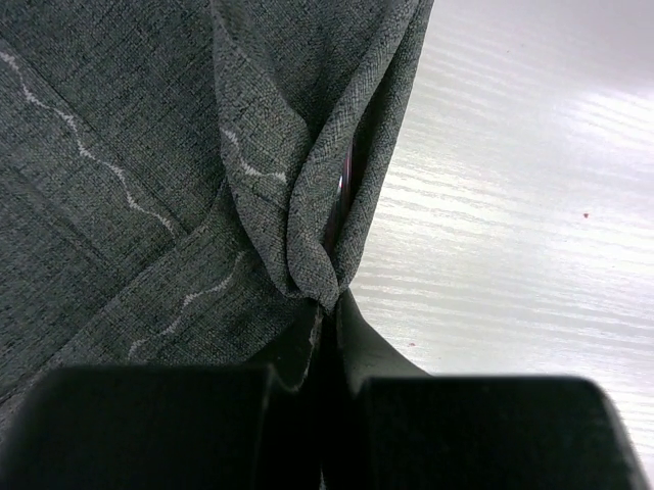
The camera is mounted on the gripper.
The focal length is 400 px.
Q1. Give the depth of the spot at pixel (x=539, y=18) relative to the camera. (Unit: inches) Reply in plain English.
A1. It's about 6.8 inches away.

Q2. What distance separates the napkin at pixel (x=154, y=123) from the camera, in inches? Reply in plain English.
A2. The camera is 5.5 inches from the napkin at pixel (x=154, y=123).

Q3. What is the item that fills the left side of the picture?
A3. A piece of dark grey fabric

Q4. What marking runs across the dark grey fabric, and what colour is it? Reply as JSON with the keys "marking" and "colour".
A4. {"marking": "wavy line", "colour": "light grey"}

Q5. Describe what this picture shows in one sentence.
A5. A black gripper is pinching a fold of dark grey fabric above a pale surface with a wood-like grain.

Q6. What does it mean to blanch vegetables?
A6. Boil them briefly, then cool them quickly

